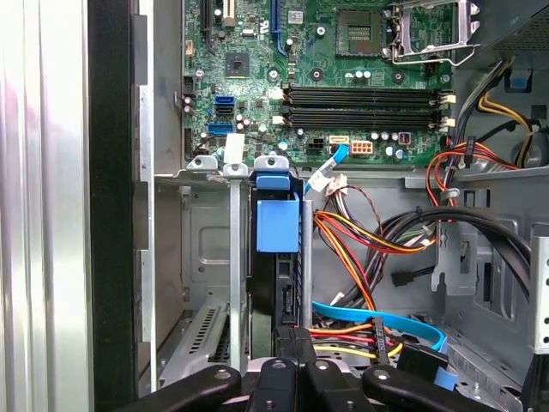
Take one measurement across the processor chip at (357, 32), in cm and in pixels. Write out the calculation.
Physical size ≈ 4.2 cm
Endpoints: (336, 32), (382, 32)
Apparent size = 382 − 336 = 46 px
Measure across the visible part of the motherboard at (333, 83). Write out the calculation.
Physical size ≈ 24.7 cm
Endpoints: (183, 83), (451, 83)
Apparent size = 451 − 183 = 268 px
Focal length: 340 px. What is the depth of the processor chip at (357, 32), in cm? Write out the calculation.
Distance = focal length × physical size ÷ apparent size = 340 × 4.2 ÷ 46 = 31.0 cm
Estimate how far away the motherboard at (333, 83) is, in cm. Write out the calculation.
Distance = focal length × physical size ÷ apparent size = 340 × 24.7 ÷ 268 = 31.3 cm
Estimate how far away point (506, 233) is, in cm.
22.5
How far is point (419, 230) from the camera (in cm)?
30.7
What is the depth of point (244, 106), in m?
0.307
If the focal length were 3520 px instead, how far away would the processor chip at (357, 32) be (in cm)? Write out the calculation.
Distance = focal length × physical size ÷ apparent size = 3520 × 4.2 ÷ 46 = 321.4 cm
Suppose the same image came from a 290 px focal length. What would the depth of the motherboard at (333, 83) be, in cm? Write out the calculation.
Distance = focal length × physical size ÷ apparent size = 290 × 24.7 ÷ 268 = 26.7 cm
